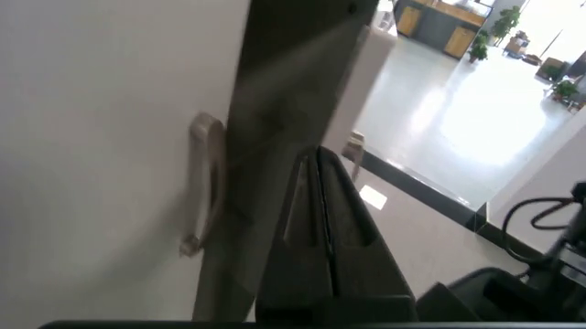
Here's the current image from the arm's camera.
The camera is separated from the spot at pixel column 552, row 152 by 1203 mm.
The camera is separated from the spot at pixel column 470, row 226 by 1481 mm.
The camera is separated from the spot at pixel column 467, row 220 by 1526 mm.
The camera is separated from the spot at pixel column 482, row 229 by 1401 mm.
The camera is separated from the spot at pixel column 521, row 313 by 309 mm.
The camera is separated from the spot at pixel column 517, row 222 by 1315 mm.
